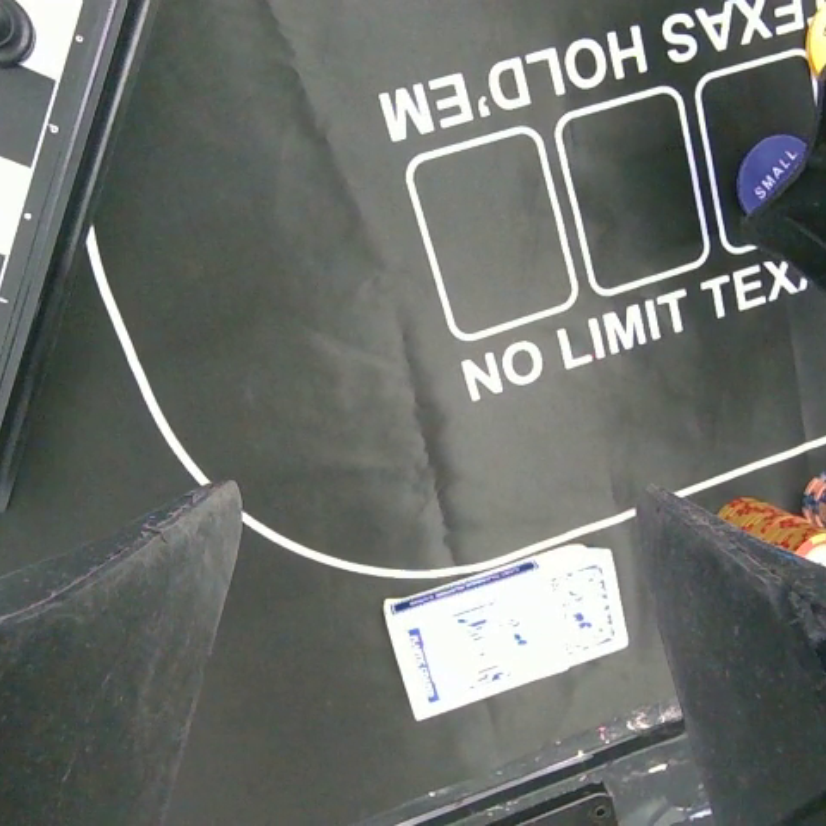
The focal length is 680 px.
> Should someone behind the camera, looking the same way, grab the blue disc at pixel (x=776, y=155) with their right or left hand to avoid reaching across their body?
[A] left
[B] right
B
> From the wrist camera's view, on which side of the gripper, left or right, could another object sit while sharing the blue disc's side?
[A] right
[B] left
A
